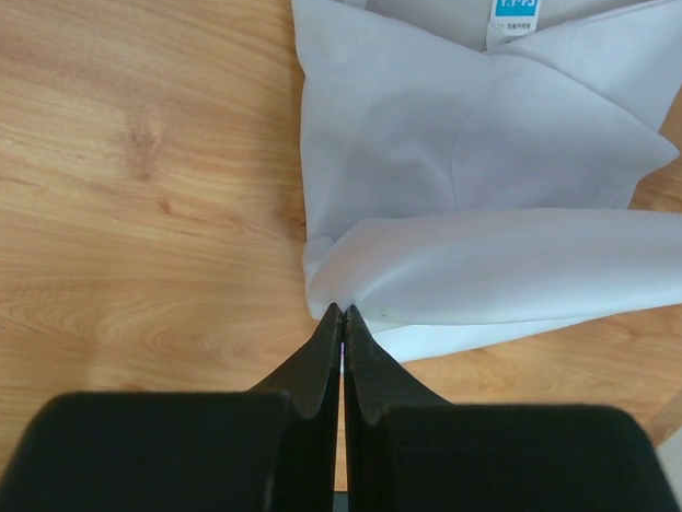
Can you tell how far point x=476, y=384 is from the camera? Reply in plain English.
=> The camera sees point x=476, y=384 at a depth of 0.373 m.
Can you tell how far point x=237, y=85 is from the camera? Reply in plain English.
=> The camera sees point x=237, y=85 at a depth of 0.204 m.
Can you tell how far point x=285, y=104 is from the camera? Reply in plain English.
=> The camera sees point x=285, y=104 at a depth of 0.214 m.
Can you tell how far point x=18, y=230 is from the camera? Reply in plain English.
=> The camera sees point x=18, y=230 at a depth of 0.217 m.
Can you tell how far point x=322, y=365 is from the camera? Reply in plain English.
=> The camera sees point x=322, y=365 at a depth of 0.091 m.
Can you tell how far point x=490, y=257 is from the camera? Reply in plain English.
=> The camera sees point x=490, y=257 at a depth of 0.161 m.
